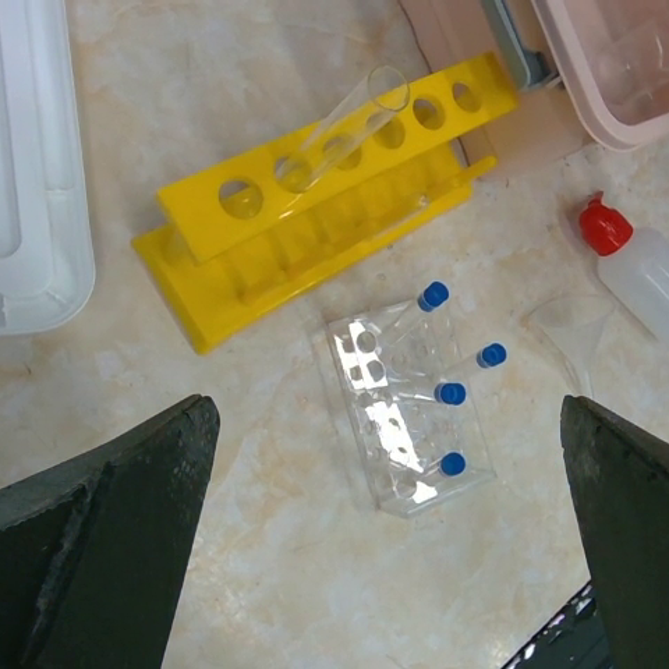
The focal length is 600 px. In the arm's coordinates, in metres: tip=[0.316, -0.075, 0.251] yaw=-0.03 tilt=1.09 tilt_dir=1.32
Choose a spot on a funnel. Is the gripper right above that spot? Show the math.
Funnel: at (570, 319)
Going straight down, the gripper lands at: (230, 428)
Error right in the image: about 0.277 m
Error up in the image: about 0.092 m
Image right, in the arm's axes = (cos(yaw), sin(yaw)) = (cos(-0.03), sin(-0.03)) = (1.000, -0.030)
Image up, in the arm's axes = (-sin(yaw), cos(yaw)) = (0.030, 1.000)
Move = error right * image right + error up * image up = 0.277 * (1.000, -0.030) + 0.092 * (0.030, 1.000) = (0.280, 0.084) m
Goal = tip + move = (0.316, -0.075) + (0.280, 0.084) = (0.596, 0.009) m
Length of the move = sqrt(0.280^2 + 0.084^2) = 0.292 m
Lined up (within 0.02 m)? 0.292 >= 0.02, so no
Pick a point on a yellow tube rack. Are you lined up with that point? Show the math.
Yellow tube rack: at (218, 236)
Going straight down, the gripper lands at: (230, 428)
Error right in the image: about -0.025 m
Error up in the image: about 0.088 m
Image right, in the arm's axes = (cos(yaw), sin(yaw)) = (cos(-0.03), sin(-0.03)) = (1.000, -0.030)
Image up, in the arm's axes = (-sin(yaw), cos(yaw)) = (0.030, 1.000)
Move = error right * image right + error up * image up = -0.025 * (1.000, -0.030) + 0.088 * (0.030, 1.000) = (-0.022, 0.089) m
Goal = tip + move = (0.316, -0.075) + (-0.022, 0.089) = (0.294, 0.014) m
Length of the move = sqrt((-0.022)^2 + 0.089^2) = 0.092 m
Lined up (within 0.02 m)? 0.092 >= 0.02, so no
